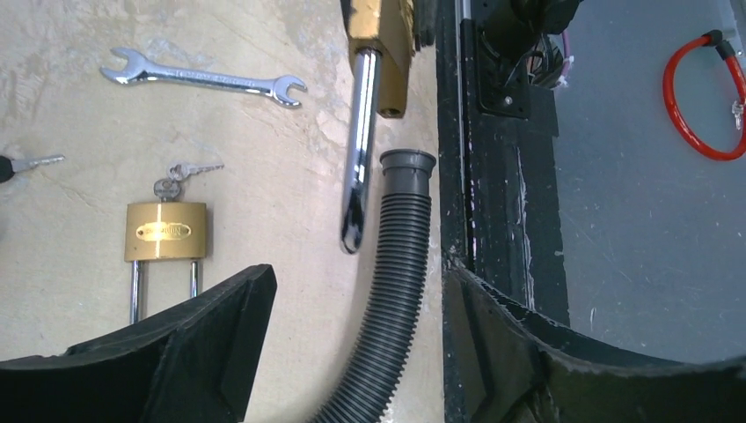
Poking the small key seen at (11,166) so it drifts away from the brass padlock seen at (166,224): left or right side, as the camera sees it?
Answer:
right
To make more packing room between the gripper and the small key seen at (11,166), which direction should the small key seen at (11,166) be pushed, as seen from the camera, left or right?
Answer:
left
